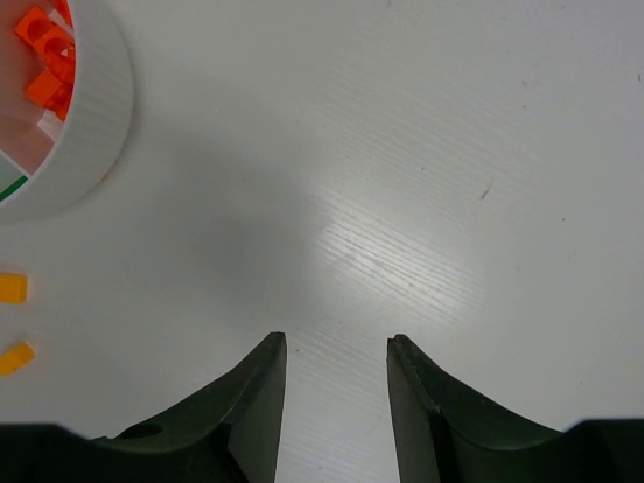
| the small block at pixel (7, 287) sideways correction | Left 20 cm. |
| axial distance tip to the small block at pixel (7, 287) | 9 cm. |
